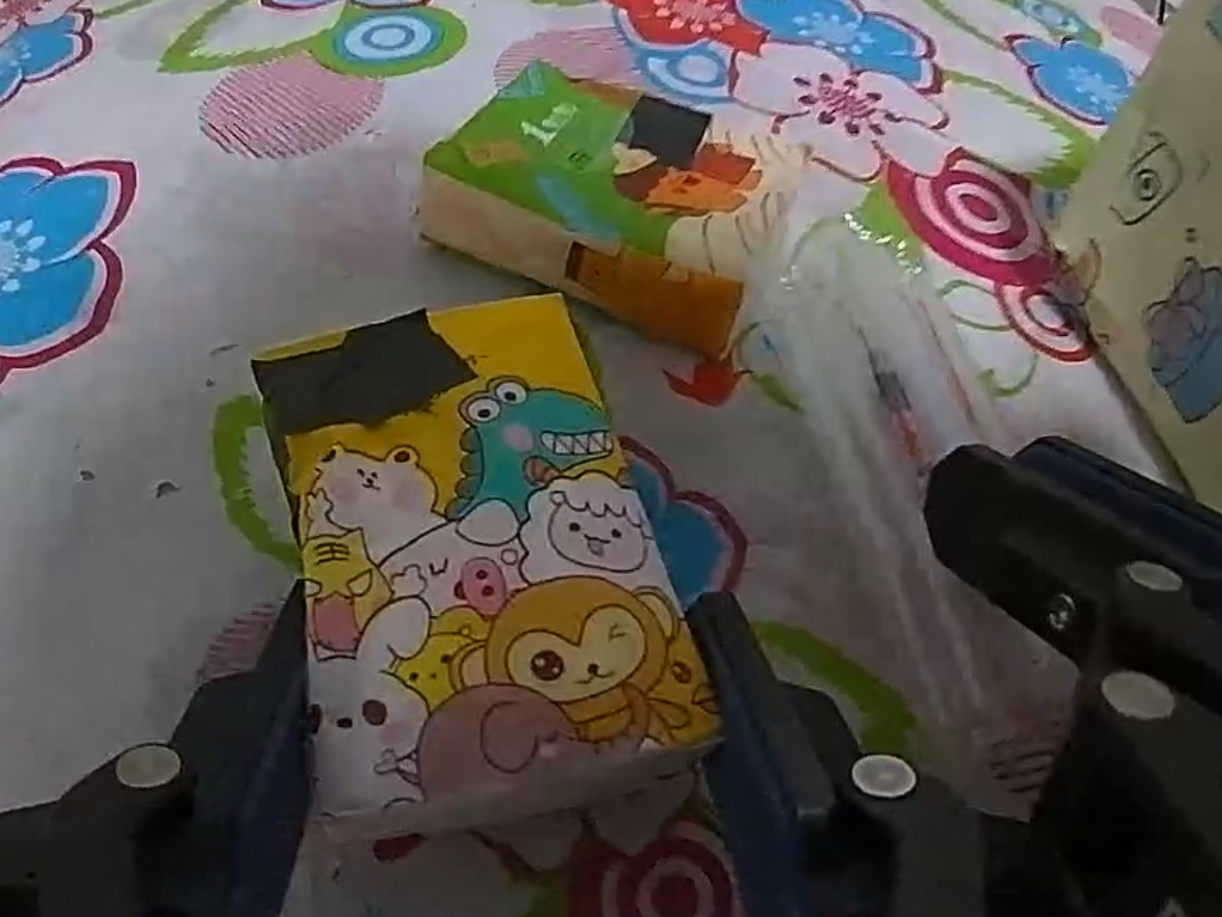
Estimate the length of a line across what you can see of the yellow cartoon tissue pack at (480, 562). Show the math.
True span ~ 4.5 cm
Edge pixels: (304, 590), (653, 535)
Span in the image = sqrt((653 - 304)**2 + (590 - 535)**2) = 353 px
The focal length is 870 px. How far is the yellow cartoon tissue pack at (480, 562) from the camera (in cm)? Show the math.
Distance from the camera = focal length * true span / span in the image = 870 * 4.5 / 353 = 11.1 cm
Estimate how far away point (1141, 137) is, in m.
0.143
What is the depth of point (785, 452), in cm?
15.9
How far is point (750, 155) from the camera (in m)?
0.184
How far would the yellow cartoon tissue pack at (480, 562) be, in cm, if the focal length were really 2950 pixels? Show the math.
Distance from the camera = focal length * true span / span in the image = 2950 * 4.5 / 353 = 37.6 cm
